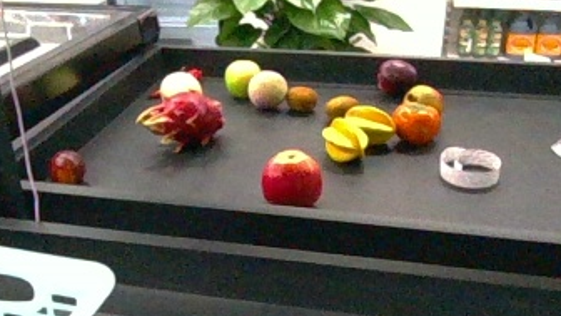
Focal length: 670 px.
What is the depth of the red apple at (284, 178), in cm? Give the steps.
Actual span: about 9.0 cm
Opposite edges: (262, 178), (321, 178)
Span in pixels = 321 - 262 = 59 px
Distance = focal length * actual span / span in pixels = 670 * 9.0 / 59 = 102.2 cm
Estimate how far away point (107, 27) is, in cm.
160.2
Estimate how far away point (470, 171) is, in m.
1.095
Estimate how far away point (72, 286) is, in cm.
58.3
